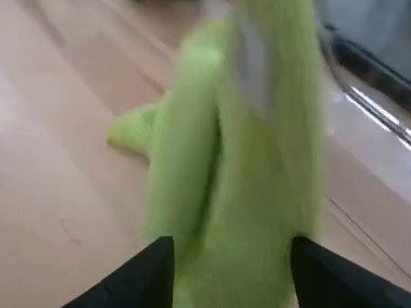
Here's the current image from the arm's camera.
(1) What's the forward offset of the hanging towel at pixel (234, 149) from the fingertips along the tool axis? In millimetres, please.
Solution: 12 millimetres.
